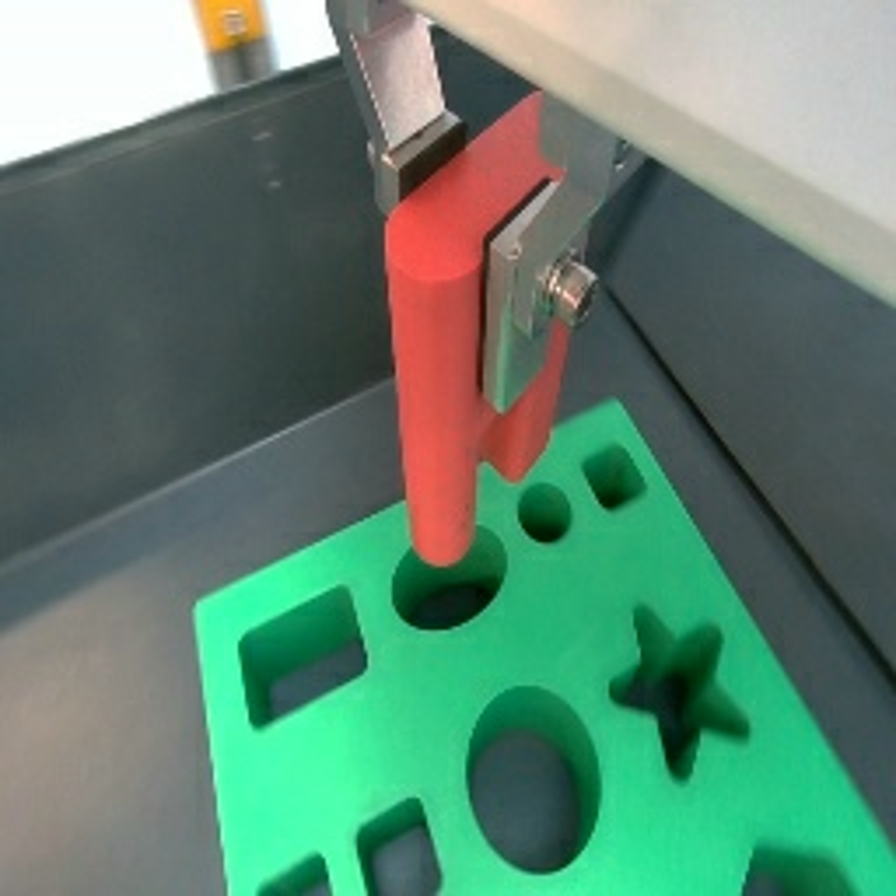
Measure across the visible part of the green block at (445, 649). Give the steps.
True span ≈ 24.8 cm
Edges: (201, 649), (768, 649)
Span in the image = 768 − 201 = 567 px
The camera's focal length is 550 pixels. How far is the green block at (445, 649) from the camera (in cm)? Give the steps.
Distance = focal length × true span ÷ span in the image = 550 × 24.8 ÷ 567 = 24.1 cm
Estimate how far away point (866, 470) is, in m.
0.28
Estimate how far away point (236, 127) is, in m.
0.28
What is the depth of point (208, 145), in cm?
27.3
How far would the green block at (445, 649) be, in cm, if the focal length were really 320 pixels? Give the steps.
Distance = focal length × true span ÷ span in the image = 320 × 24.8 ÷ 567 = 14.0 cm
